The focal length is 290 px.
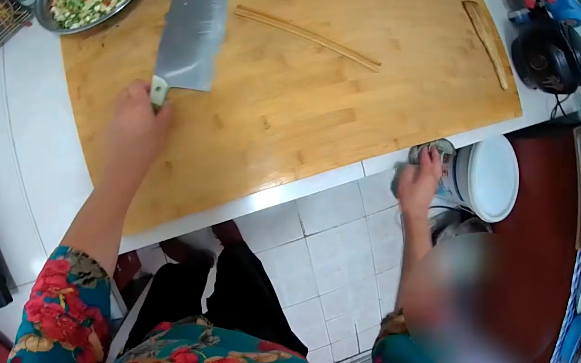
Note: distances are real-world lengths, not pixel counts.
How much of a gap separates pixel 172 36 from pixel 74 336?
1.383 feet

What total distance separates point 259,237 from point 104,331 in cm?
99.5

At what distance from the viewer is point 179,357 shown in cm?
20.1

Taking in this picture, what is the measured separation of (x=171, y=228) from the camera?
412 millimetres

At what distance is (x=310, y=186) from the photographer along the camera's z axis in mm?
472

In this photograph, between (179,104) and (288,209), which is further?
(288,209)

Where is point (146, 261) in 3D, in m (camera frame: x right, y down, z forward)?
(-0.622, 0.342, 1.126)

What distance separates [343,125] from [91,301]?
421 millimetres

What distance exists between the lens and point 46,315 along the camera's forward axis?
16.8 cm

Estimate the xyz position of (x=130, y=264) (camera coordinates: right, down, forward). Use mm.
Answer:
(-643, 328, 1019)

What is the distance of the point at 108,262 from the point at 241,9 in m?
0.42

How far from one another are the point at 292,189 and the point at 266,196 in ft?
0.14

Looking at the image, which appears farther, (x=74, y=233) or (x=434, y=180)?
(x=434, y=180)

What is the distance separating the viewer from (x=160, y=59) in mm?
383

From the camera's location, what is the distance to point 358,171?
49.5 cm

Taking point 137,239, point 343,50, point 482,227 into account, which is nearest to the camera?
point 137,239

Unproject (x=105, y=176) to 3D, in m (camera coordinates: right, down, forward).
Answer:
(-0.217, -0.011, 0.297)

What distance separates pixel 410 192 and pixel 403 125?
11.7 cm

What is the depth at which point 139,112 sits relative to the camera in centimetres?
33.6

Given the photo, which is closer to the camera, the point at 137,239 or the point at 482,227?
the point at 137,239

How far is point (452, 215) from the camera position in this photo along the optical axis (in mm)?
1245

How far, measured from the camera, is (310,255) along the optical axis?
1.26 metres

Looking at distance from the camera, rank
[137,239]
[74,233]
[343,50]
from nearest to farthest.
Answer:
[74,233], [137,239], [343,50]
